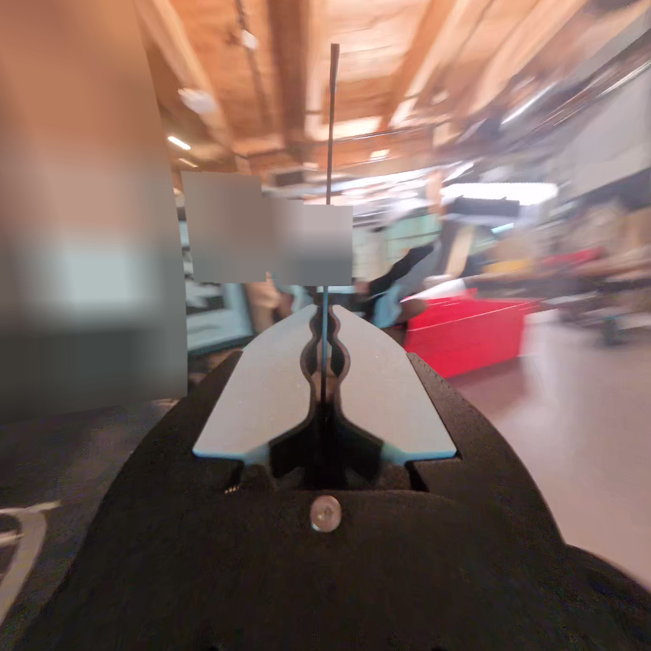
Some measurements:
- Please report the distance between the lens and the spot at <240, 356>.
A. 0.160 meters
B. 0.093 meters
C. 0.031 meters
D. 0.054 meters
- B. 0.093 meters
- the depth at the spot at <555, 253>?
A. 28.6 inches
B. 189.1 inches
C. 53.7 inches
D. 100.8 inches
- D. 100.8 inches
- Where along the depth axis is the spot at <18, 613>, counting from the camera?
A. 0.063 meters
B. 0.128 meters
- B. 0.128 meters
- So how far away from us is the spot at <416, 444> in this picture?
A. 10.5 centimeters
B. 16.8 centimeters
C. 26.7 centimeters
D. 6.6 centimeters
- D. 6.6 centimeters
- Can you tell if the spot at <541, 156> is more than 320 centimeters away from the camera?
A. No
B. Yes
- B. Yes
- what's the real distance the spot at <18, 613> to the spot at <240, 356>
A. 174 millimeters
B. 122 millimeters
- A. 174 millimeters
